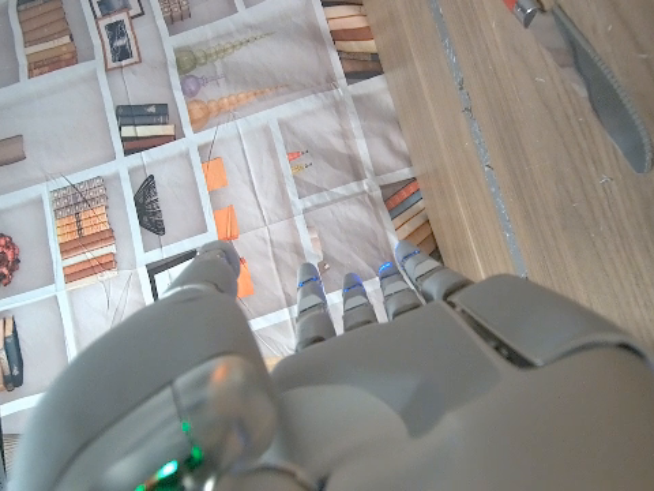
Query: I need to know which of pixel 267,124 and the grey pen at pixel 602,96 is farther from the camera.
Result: pixel 267,124
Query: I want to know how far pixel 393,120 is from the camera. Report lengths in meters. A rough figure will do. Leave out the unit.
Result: 0.58
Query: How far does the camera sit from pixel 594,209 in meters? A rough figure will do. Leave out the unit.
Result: 0.18
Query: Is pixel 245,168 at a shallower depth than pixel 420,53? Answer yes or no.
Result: no
